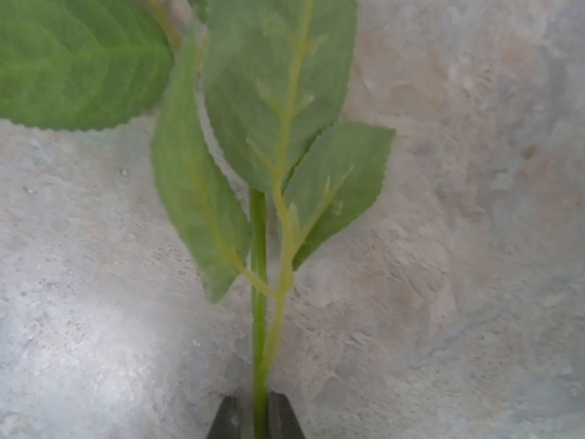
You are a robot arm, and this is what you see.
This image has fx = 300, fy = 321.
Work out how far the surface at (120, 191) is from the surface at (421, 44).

0.108 m

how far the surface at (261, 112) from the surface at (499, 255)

0.095 m

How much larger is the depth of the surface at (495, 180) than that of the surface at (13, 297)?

0.030 m

